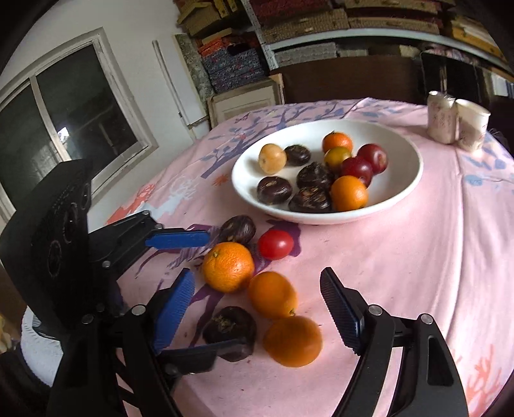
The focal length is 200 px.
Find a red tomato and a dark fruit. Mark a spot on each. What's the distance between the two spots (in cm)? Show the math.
Red tomato: pixel (275, 243), depth ≈ 17.6 cm
Dark fruit: pixel (238, 229), depth ≈ 20.5 cm
Difference in the image plane ≈ 3.8 cm
Depth difference = 20.5 − 17.6 = 2.9 cm
Straight-line distance = √(difference in the image plane² + depth difference²) = √(3.8² + 2.9²) = 4.8 cm
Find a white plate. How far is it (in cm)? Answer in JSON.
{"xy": [391, 186], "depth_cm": 18.8}
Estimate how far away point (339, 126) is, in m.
0.306
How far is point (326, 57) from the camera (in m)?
0.820
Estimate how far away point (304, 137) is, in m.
0.328
